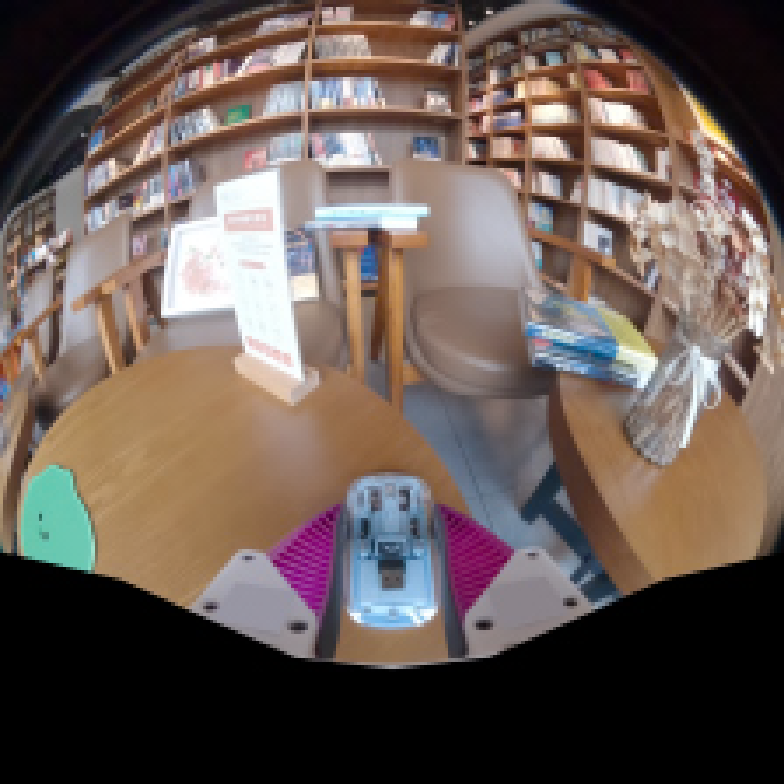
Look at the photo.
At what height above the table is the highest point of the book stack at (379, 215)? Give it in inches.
6.0 in
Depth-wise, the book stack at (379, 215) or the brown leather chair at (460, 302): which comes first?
the book stack
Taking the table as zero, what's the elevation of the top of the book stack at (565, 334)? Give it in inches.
2.1 in
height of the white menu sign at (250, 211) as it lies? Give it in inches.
8.2 in
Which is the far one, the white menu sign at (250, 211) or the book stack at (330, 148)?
the book stack
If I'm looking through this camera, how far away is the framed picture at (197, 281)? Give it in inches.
27.0 in
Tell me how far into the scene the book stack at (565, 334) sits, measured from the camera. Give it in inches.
13.7 in
